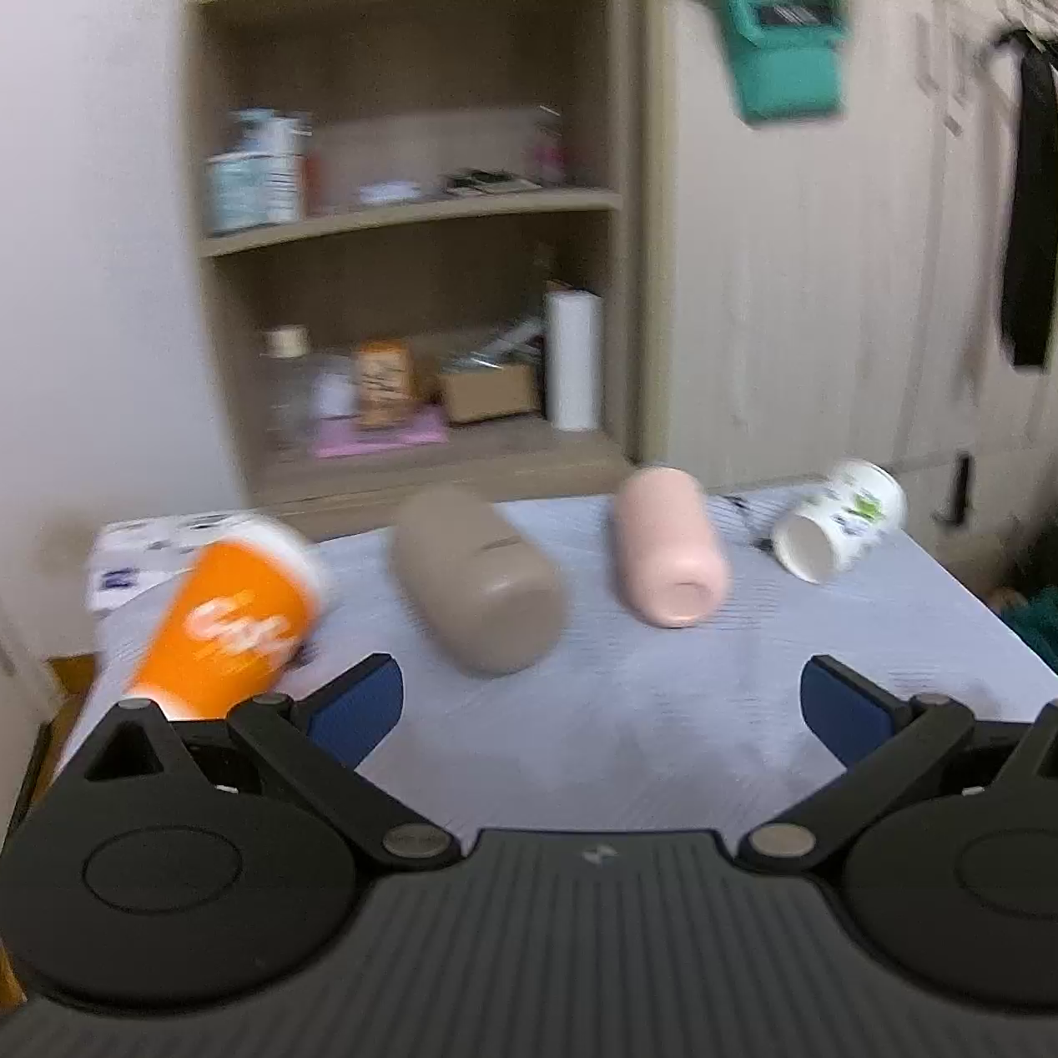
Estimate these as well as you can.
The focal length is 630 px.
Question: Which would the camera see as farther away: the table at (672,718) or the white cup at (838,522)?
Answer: the white cup

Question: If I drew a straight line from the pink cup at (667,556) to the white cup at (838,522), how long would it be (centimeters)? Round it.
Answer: 13 cm

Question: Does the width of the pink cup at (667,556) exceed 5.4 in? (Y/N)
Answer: N

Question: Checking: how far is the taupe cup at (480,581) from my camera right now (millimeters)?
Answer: 309 mm

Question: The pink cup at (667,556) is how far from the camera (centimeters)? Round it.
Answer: 36 cm

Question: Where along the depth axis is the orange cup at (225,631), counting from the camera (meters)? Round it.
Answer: 0.28 m

